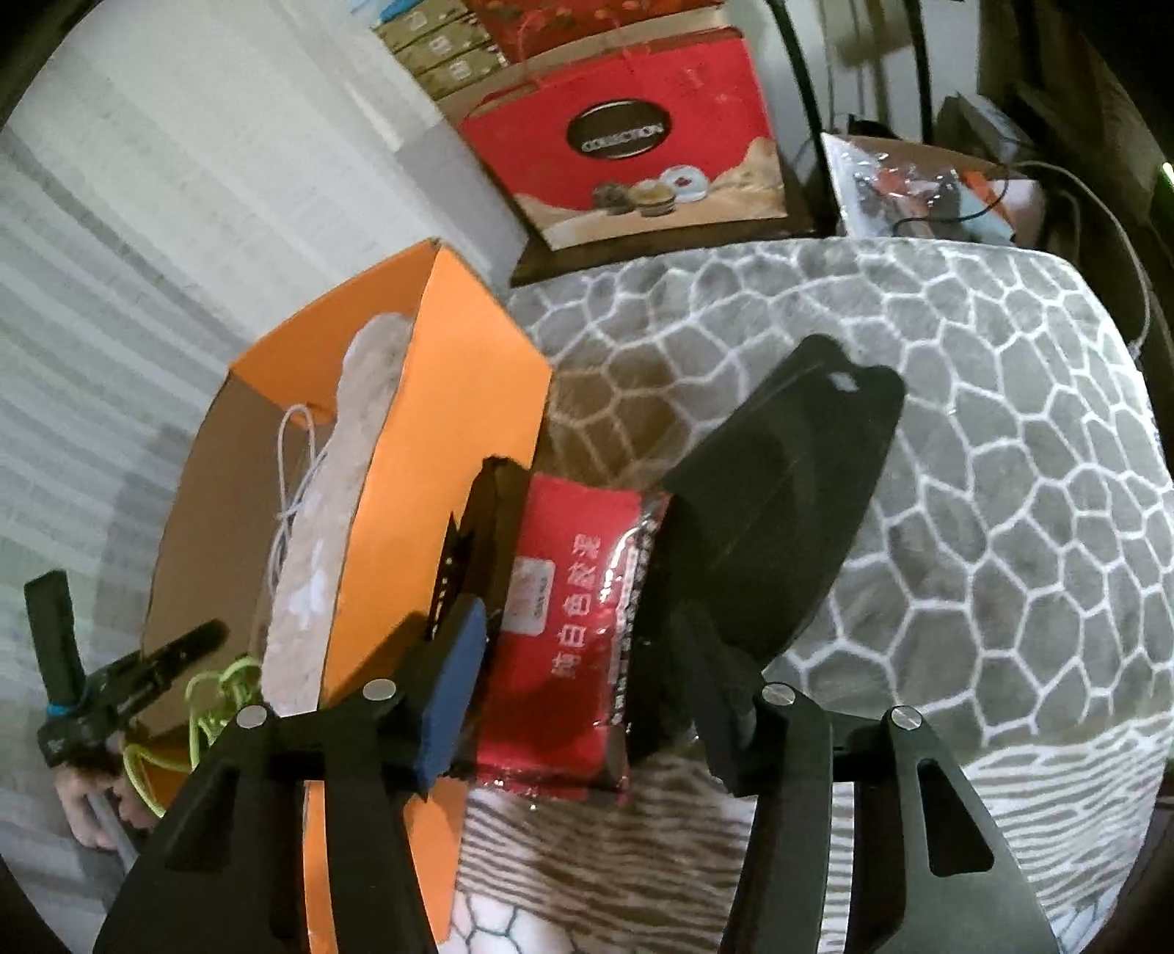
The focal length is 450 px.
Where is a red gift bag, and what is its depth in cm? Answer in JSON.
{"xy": [654, 137], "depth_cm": 37.8}
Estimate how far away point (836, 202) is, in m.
0.351
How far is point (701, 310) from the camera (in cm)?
20.1
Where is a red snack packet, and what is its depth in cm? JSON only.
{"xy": [556, 687], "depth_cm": 11.9}
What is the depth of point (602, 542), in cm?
13.5
